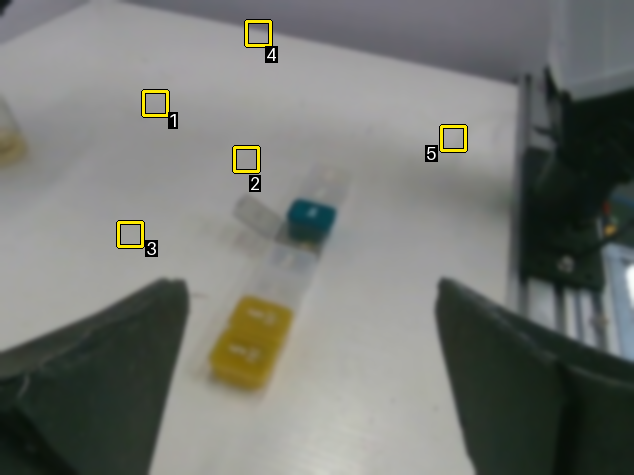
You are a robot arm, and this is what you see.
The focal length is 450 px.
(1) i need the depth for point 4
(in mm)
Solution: 696 mm
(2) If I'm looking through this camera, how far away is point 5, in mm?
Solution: 534 mm
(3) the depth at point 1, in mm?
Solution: 539 mm
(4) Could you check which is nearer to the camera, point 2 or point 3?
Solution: Point 3
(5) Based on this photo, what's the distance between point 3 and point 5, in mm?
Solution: 374 mm
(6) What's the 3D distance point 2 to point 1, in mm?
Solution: 159 mm
